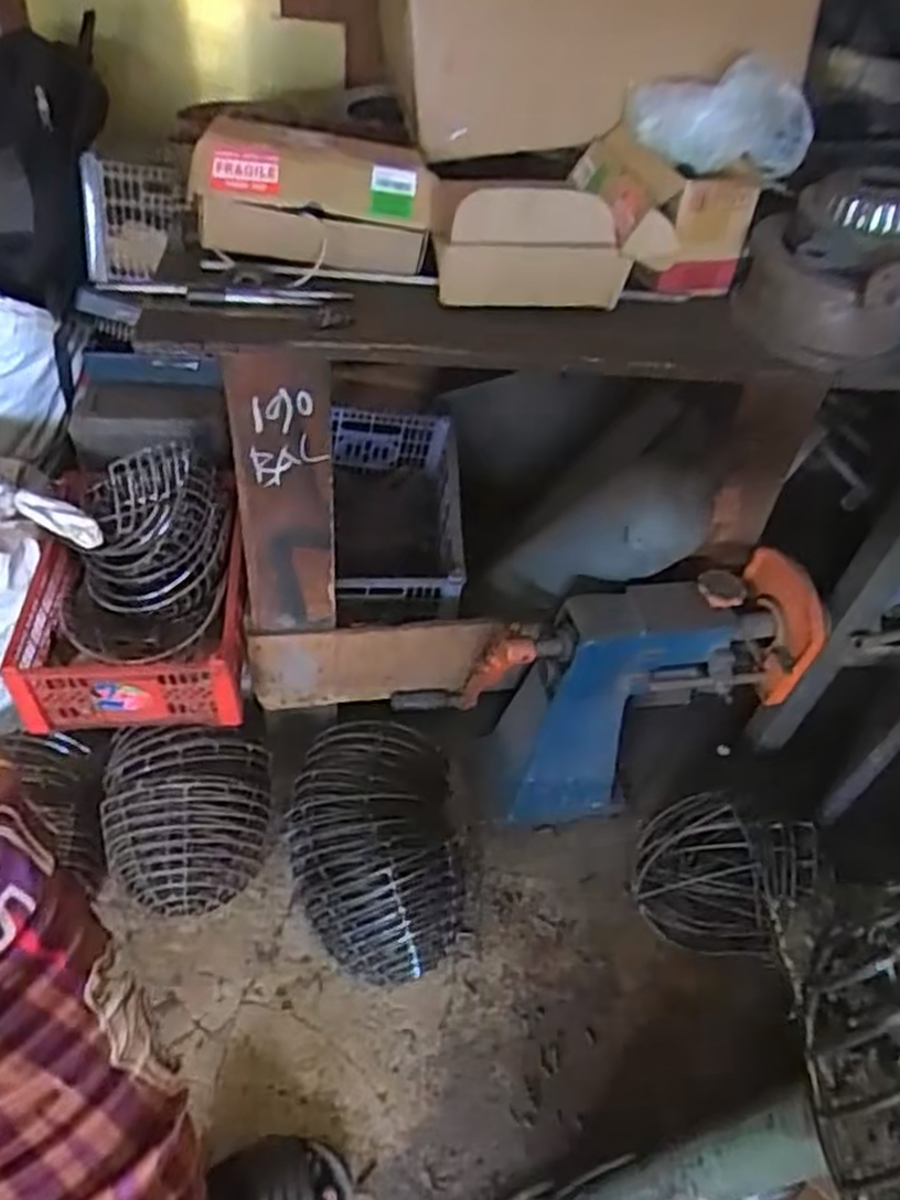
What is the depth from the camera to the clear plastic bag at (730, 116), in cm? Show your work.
Edges: (622, 115), (813, 125)
Physical size parallel to the image plane ≈ 24.5 cm
Size in pixels = sqrt((813 - 622)^2 + (125 - 115)^2) = 191 px
Focal length ≈ 860 px
Depth = focal length * physical size / size in pixels = 860 * 24.5 / 191 = 110.3 cm
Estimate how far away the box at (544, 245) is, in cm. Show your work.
Edges: (436, 262), (632, 264)
Physical size parallel to the image plane ≈ 23.1 cm
Size in pixels = sqrt((632 - 436)^2 + (264 - 262)^2) = 196 px
Depth = focal length * physical size / size in pixels = 860 * 23.1 / 196 = 101.4 cm
